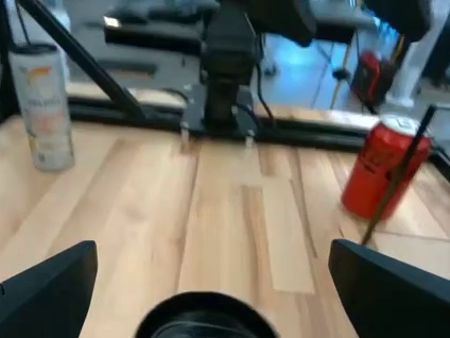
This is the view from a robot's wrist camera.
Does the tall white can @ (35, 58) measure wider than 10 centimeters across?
no

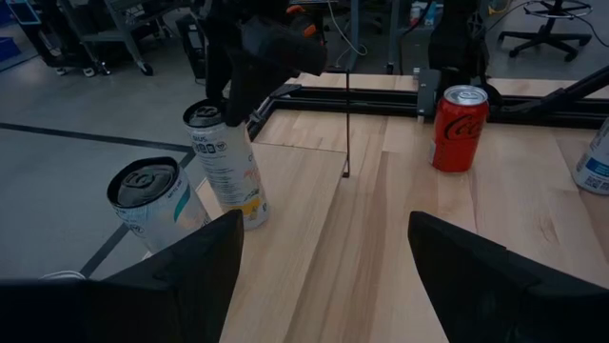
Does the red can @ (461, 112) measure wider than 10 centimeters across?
no

